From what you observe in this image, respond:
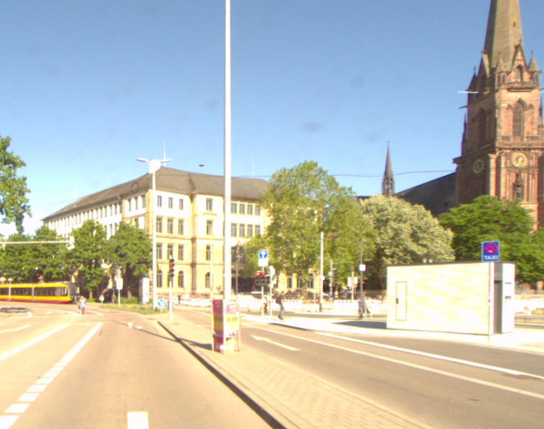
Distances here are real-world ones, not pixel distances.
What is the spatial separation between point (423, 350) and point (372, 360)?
3.32m

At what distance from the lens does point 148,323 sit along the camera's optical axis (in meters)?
24.2

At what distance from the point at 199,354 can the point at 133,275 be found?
58.7m

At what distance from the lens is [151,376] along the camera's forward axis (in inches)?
344

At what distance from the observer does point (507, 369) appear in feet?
39.9

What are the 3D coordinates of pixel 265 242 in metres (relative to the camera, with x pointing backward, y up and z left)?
(-70.59, -4.11, 1.55)

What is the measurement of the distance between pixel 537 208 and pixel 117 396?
98900 millimetres

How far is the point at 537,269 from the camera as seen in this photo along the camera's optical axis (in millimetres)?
92500

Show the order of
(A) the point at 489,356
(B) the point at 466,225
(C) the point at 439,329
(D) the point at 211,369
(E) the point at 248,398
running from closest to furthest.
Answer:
(E) the point at 248,398
(D) the point at 211,369
(A) the point at 489,356
(C) the point at 439,329
(B) the point at 466,225

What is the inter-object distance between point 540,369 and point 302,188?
57.2 metres

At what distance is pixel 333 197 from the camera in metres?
69.0

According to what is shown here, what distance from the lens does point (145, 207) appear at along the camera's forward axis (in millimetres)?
75957

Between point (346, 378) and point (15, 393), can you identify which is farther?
point (346, 378)

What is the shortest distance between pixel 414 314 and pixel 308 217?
168 feet

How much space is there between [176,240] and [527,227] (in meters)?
59.1

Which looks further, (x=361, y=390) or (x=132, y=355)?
(x=132, y=355)

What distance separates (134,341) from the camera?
14863 mm

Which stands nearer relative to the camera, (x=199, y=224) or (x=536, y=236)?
(x=199, y=224)

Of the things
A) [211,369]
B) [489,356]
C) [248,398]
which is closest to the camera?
[248,398]

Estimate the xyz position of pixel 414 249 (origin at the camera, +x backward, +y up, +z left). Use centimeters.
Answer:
(-7657, -561, -1906)

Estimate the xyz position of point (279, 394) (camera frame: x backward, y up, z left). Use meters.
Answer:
(-6.92, -2.68, -0.10)

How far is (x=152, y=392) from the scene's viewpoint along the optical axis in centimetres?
717

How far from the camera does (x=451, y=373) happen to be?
1114 cm
